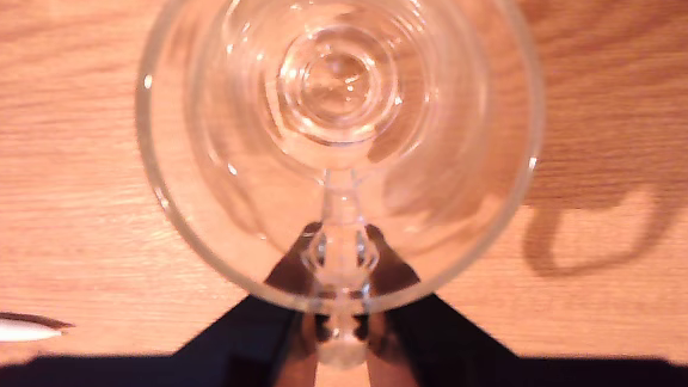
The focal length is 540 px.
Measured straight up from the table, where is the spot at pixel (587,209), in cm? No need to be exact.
about 0 centimeters

